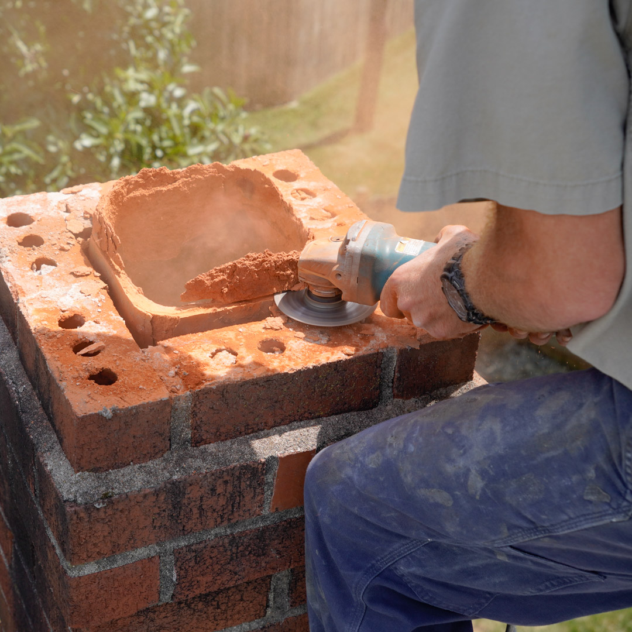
1. The cut piece of clay at (246, 277) is bigger or the grinder cutting disc at (321, 308) is bigger?
cut piece of clay
2. Does the angle grinder at (347, 274) fit in 0.2m of space side to side?
Yes
3. How long is the brick at (153, 511) physically? [metres] Number only.
0.217
4. How far does the black wristwatch at (460, 292) extend at its longest? [metres] Number only.
0.069
5. Give the 3D distance separating the black wristwatch at (460, 292) and the grinder cutting disc at (321, 308). [metres] Number only.
0.214
